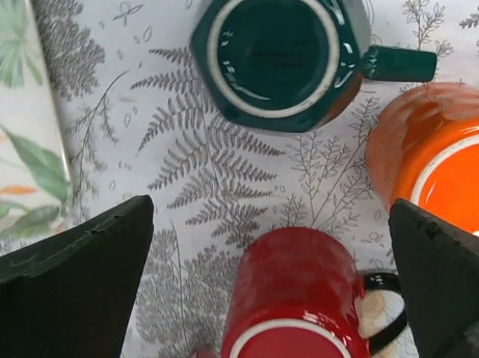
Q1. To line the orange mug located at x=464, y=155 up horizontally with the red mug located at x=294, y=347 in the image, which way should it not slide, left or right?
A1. right

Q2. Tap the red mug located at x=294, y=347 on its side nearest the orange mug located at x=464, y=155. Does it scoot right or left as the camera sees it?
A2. left

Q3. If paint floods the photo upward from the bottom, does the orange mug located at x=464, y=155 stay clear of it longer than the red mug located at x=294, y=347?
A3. yes

